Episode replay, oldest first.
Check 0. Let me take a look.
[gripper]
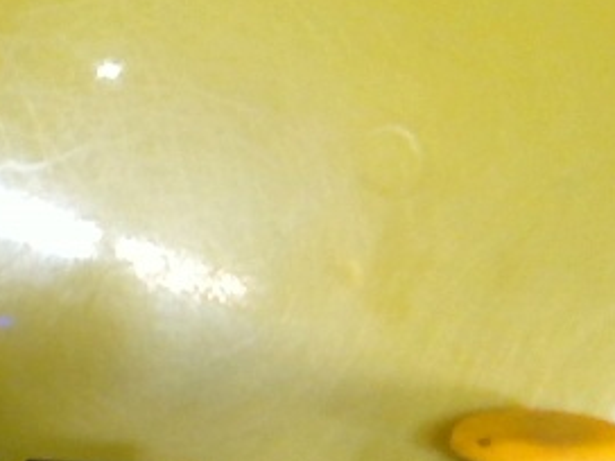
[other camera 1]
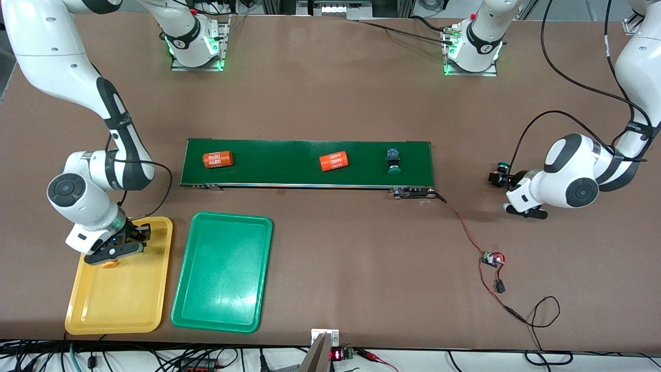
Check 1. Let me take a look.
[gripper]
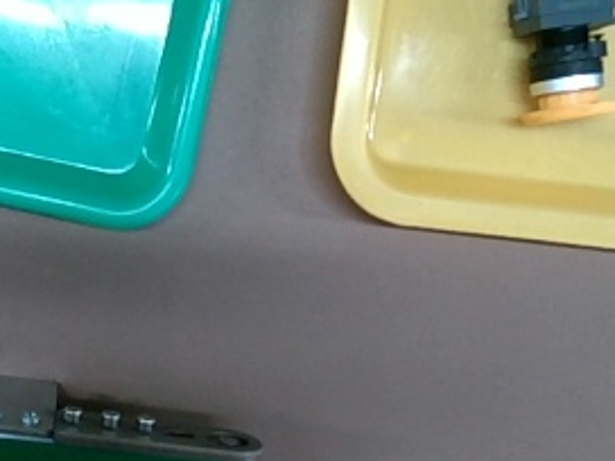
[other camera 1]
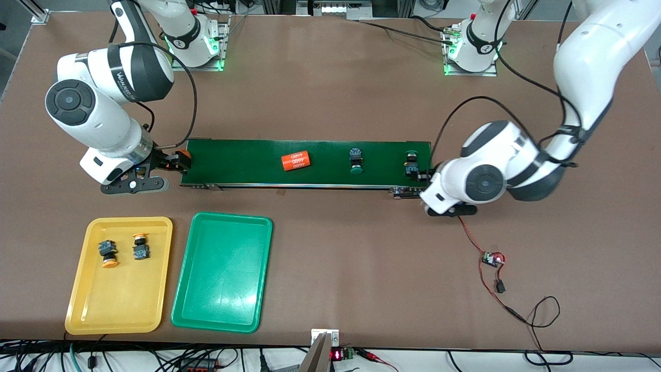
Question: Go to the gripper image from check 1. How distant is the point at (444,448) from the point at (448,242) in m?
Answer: 0.099 m

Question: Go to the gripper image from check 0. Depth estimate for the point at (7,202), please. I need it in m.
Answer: 0.182 m

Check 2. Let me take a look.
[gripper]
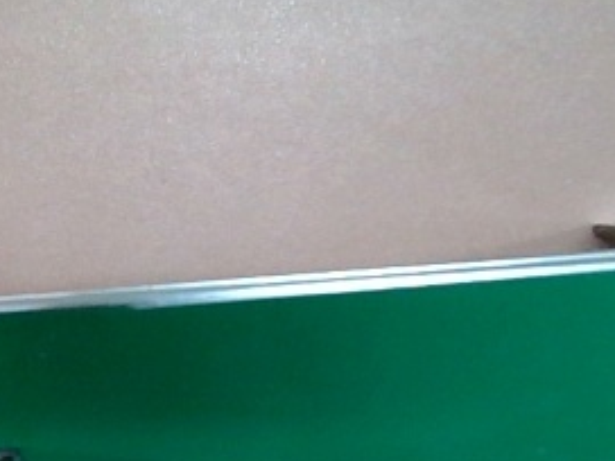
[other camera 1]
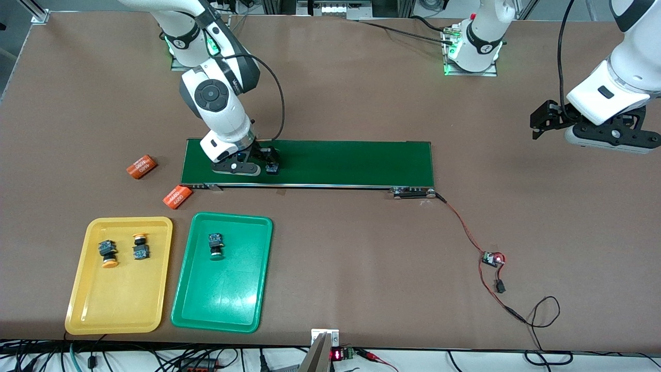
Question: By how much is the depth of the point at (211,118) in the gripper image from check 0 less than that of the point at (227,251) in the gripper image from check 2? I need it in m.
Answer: 0.056 m

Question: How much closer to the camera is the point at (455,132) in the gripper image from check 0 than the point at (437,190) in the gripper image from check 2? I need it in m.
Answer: 0.042 m

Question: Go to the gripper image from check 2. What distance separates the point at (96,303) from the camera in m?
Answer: 0.181 m

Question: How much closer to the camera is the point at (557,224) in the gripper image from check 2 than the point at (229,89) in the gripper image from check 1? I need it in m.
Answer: 0.120 m

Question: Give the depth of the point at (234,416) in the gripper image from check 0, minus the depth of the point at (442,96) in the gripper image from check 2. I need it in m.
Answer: -0.062 m

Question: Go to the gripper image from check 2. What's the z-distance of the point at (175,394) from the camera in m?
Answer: 0.183 m

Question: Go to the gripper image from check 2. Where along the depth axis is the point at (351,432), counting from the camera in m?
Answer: 0.188 m

